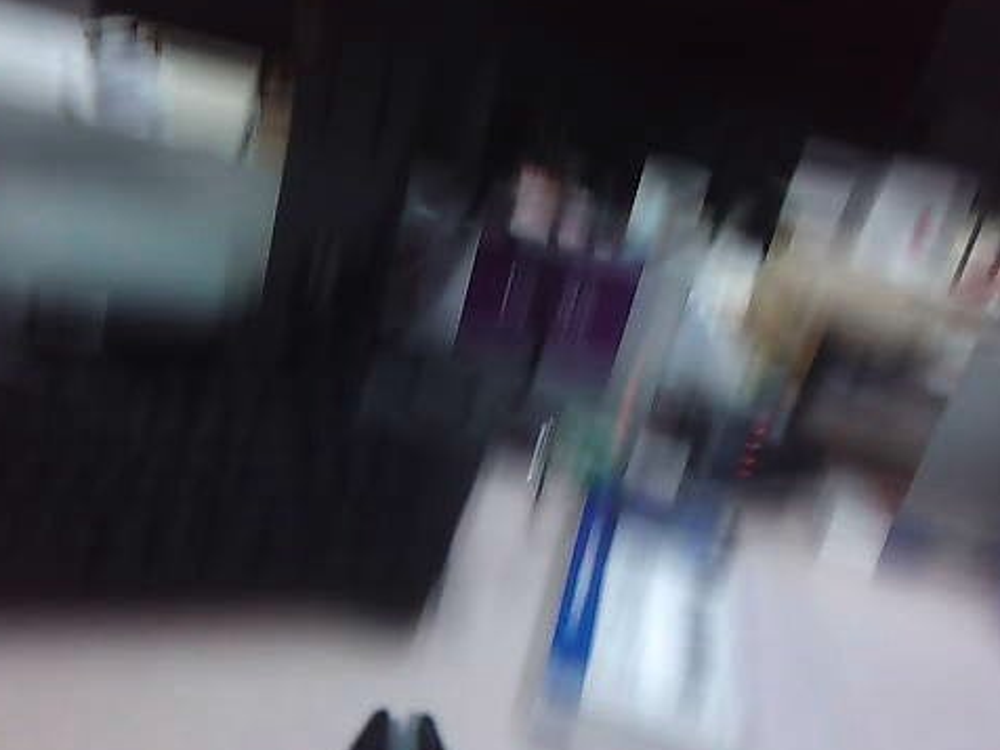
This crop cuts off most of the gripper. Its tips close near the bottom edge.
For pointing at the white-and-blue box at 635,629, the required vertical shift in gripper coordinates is down.
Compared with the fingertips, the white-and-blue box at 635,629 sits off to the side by 8.1cm right.
